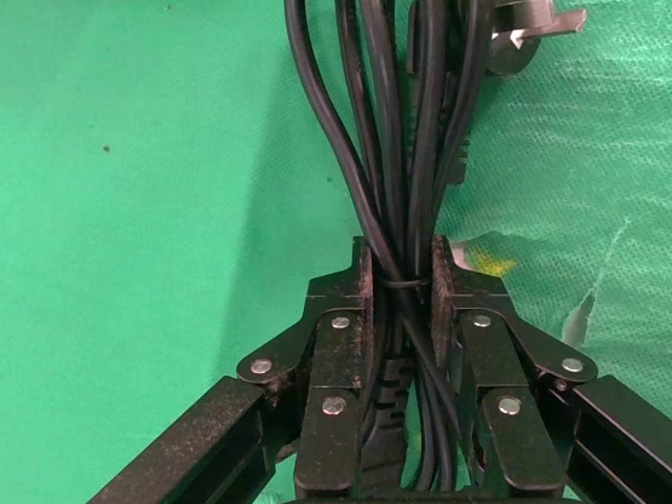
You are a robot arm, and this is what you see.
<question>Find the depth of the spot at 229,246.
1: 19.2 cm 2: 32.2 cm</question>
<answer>1</answer>
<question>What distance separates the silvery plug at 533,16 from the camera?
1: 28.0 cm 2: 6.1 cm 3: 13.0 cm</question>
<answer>3</answer>
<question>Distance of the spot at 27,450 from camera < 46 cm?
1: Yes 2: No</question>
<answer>1</answer>
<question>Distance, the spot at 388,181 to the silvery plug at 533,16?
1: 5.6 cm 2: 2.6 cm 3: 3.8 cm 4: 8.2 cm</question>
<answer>1</answer>
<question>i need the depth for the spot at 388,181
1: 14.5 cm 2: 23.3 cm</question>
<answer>1</answer>
